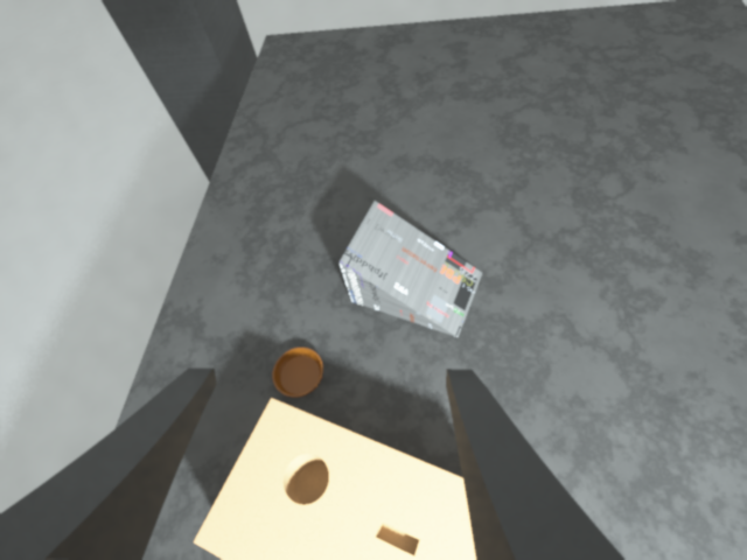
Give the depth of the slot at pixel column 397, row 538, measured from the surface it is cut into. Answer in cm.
1.2
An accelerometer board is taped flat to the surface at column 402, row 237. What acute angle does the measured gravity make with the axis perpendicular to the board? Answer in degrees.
32
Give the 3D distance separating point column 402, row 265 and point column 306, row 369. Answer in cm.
14.9
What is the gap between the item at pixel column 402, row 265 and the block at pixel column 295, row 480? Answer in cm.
14.2
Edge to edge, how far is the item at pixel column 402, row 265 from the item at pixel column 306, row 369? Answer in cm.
7.5
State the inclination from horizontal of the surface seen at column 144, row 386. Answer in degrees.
0
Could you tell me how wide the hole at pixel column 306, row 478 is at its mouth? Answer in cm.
3.6
